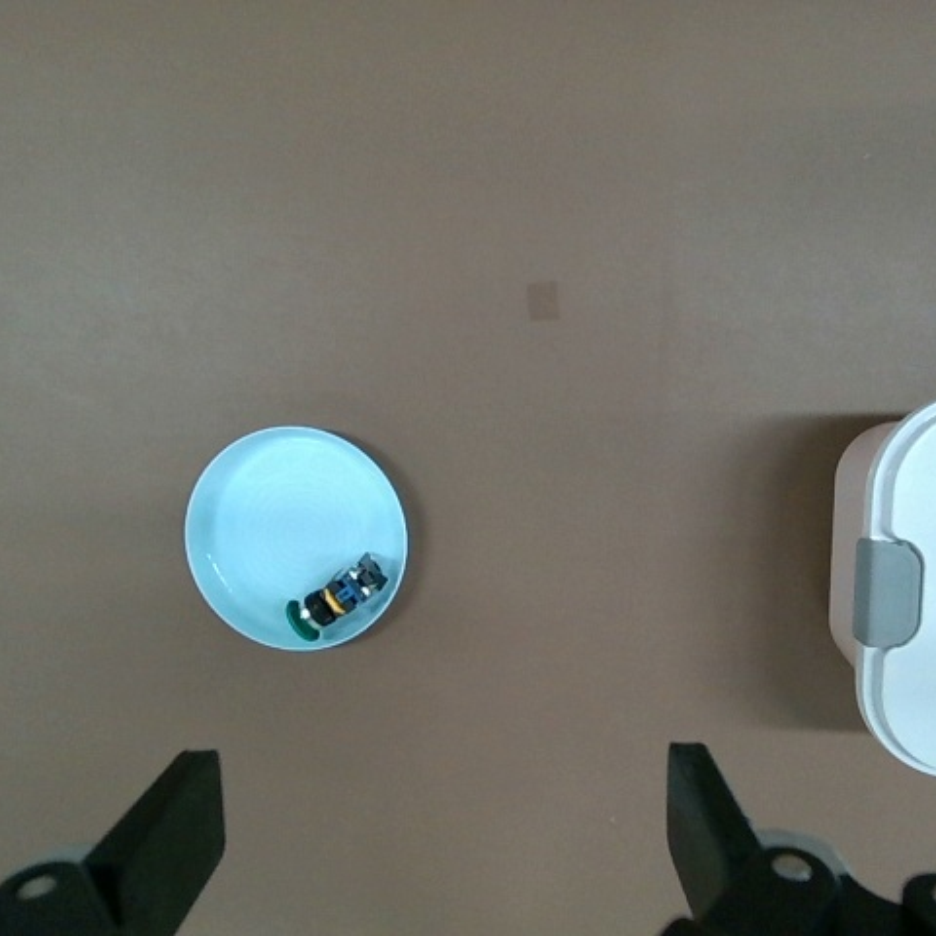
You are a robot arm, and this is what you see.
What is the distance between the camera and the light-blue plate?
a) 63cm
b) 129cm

a

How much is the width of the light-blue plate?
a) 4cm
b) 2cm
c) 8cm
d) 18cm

d

